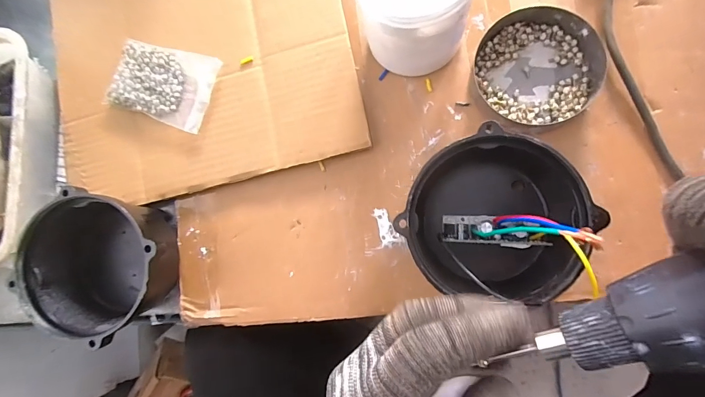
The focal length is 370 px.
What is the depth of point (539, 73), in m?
0.321
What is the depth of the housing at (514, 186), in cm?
30.0
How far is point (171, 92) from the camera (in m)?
0.383
